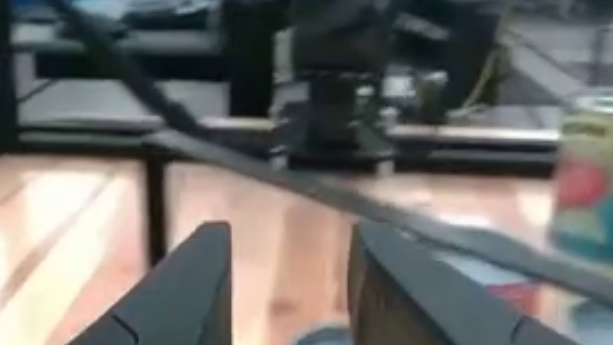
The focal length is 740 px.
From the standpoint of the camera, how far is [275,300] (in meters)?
0.528

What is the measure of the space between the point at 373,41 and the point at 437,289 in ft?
1.619

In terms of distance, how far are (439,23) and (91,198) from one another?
0.362 metres

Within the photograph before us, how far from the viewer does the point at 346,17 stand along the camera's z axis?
1.812ft

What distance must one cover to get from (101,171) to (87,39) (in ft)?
0.508

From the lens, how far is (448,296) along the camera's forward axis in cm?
8.2

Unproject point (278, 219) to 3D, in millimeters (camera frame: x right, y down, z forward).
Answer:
(-28, 42, 680)

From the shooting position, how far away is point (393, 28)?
57.2 cm

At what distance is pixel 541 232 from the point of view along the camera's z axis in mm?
680

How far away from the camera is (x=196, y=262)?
0.292ft

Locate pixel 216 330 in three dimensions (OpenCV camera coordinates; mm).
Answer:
(-10, 18, 83)

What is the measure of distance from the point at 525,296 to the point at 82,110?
26.44 inches

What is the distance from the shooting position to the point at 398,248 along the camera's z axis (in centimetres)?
9.6

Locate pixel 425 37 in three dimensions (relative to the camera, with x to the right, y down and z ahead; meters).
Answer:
(0.094, -0.108, 0.596)

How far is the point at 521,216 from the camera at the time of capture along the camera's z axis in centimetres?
71.4

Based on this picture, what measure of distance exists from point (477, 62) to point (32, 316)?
385mm

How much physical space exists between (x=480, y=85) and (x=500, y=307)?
1.787 ft

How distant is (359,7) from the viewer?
21.61 inches
